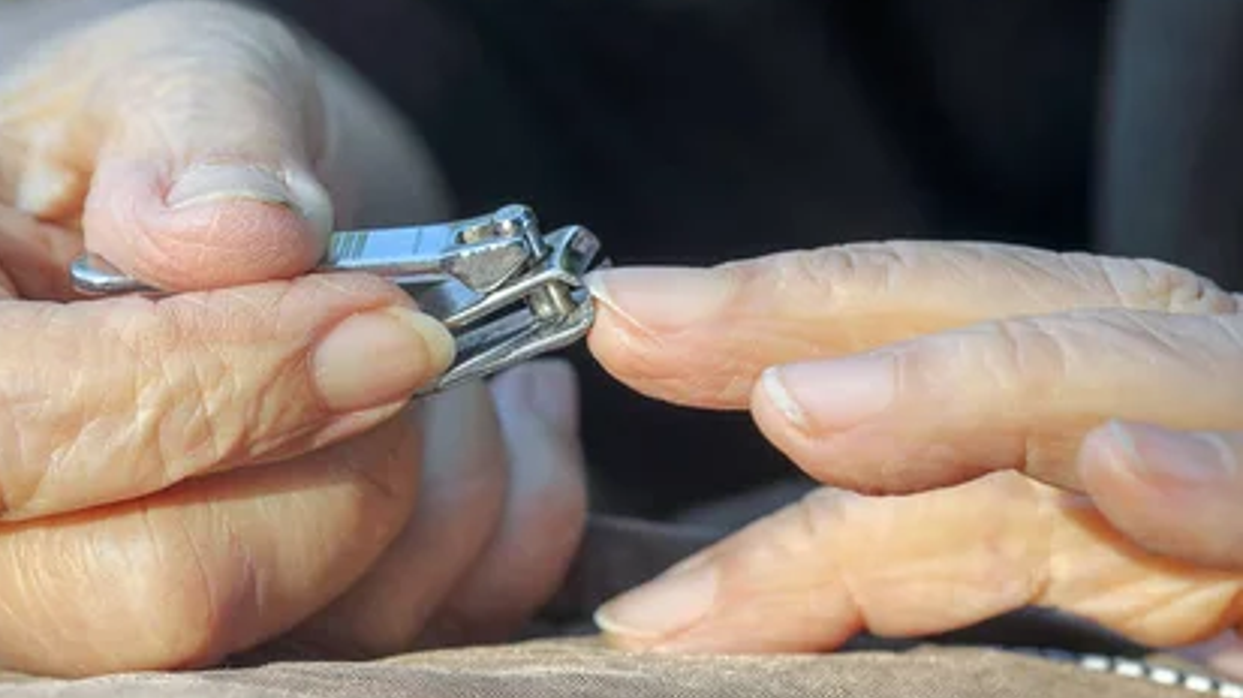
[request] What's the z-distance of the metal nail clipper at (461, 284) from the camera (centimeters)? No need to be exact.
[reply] 39 cm.
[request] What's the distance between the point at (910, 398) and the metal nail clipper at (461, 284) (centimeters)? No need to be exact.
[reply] 6 cm.
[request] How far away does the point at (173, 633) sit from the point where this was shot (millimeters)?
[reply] 372 mm.
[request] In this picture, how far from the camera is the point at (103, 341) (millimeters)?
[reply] 368 mm.
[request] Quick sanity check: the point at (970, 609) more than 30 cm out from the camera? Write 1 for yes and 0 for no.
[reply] 1
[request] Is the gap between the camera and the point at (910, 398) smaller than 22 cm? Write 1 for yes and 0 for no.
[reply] 0
